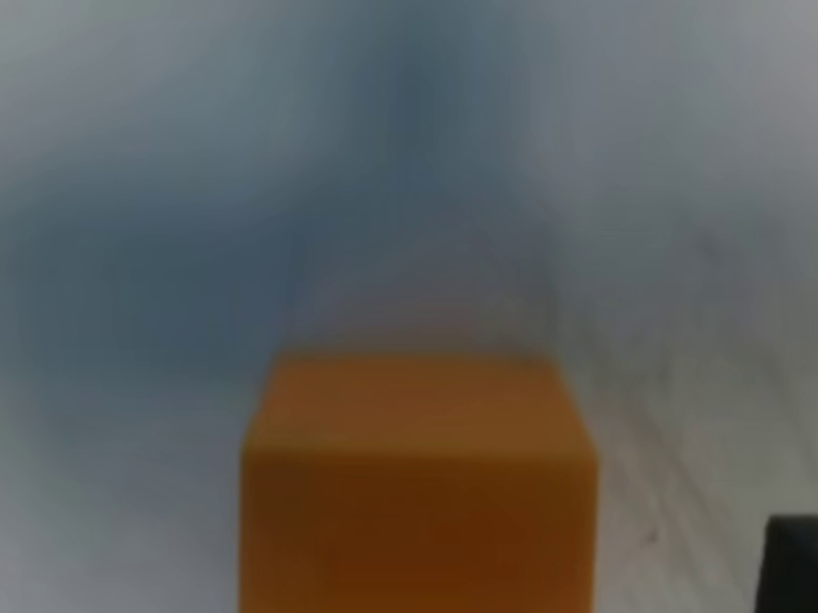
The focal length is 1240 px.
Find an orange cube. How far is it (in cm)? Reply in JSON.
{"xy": [418, 489], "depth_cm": 13.9}
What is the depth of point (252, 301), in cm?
18.0
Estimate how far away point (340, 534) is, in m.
0.14
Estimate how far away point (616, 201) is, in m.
0.17
